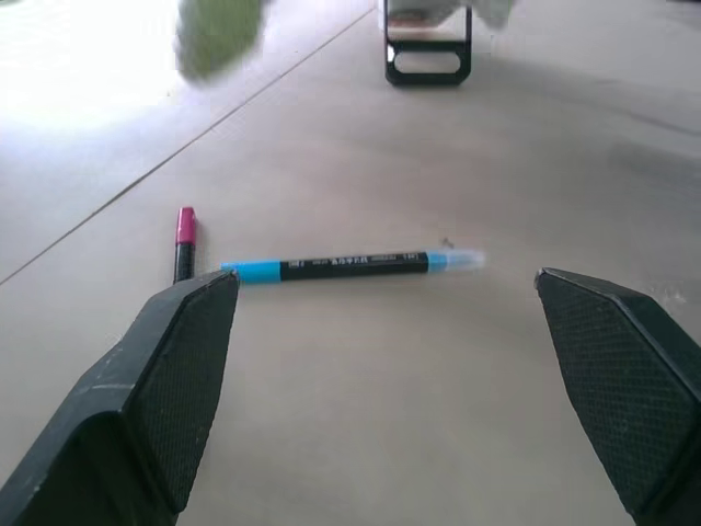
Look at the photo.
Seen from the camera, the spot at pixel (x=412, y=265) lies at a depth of 22.9 cm.
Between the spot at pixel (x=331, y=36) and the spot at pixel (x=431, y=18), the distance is 13.1 cm.
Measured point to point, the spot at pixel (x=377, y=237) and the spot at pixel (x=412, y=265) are 3.5 cm apart.
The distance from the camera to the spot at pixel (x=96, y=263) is 23.9 cm.
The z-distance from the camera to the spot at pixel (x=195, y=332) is 7.4 cm.
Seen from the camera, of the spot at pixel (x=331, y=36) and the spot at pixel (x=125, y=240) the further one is the spot at pixel (x=331, y=36).
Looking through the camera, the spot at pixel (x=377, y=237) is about 25.4 cm away.
